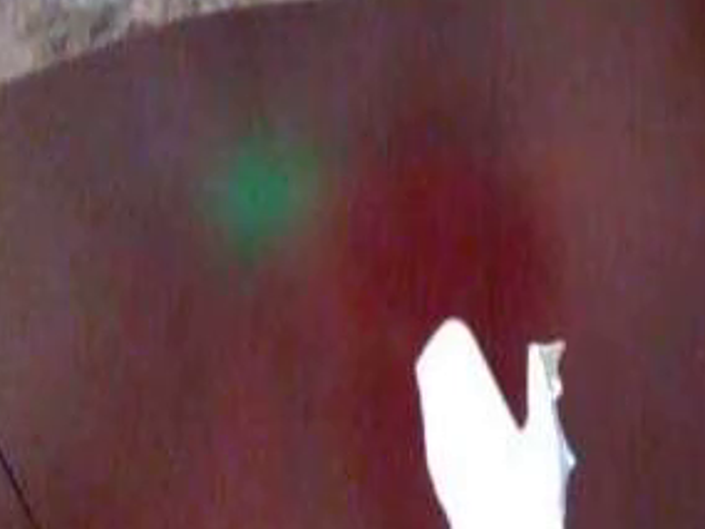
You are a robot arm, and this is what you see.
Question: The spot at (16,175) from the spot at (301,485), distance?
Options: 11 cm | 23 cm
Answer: 23 cm

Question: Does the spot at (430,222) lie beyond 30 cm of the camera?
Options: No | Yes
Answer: Yes

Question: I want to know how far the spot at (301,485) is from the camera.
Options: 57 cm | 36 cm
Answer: 57 cm

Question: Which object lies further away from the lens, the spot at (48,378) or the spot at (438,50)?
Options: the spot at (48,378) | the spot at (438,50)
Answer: the spot at (48,378)

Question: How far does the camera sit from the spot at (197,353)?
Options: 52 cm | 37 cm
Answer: 52 cm

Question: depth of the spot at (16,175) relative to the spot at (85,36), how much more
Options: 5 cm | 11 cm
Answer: 11 cm

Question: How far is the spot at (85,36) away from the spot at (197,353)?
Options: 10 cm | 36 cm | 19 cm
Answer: 19 cm

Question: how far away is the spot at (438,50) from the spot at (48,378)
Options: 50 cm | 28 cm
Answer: 28 cm

